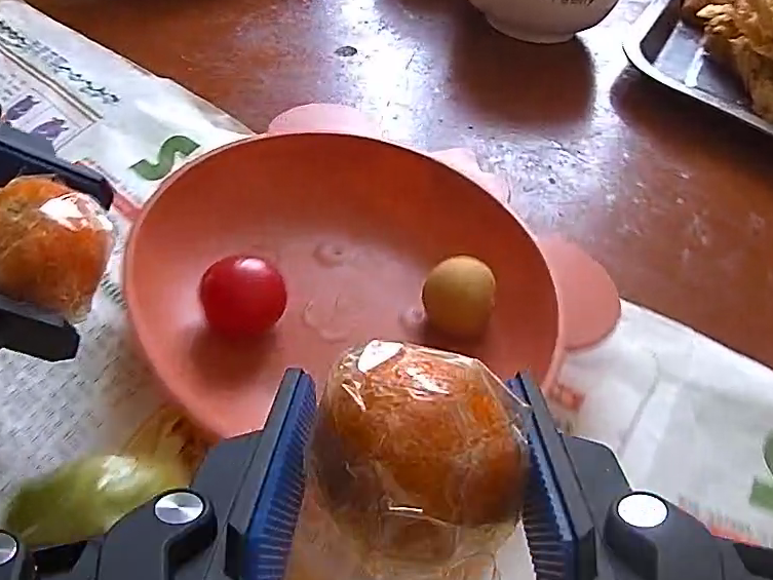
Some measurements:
After mirroring the image left-to-right, is the cherry tomato near (241,293) on the left or right side?
=> right
If the arm swaps the places of the small brown fruit near (460,293) and the cherry tomato near (241,293), which way does the small brown fruit near (460,293) travel in the image, right or left?
=> left
